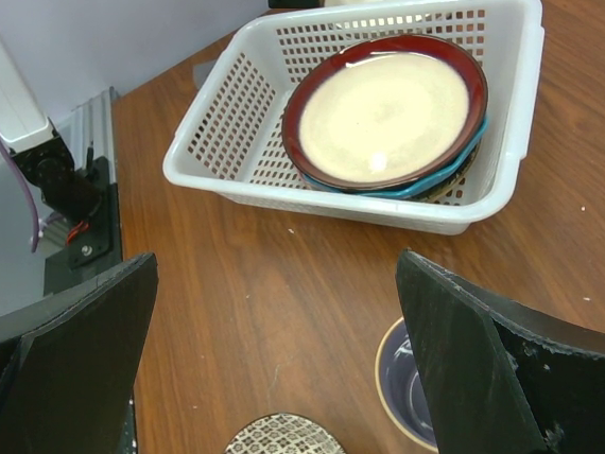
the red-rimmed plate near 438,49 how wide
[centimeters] 20.0 cm
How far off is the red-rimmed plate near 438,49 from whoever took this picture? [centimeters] 42.6 cm
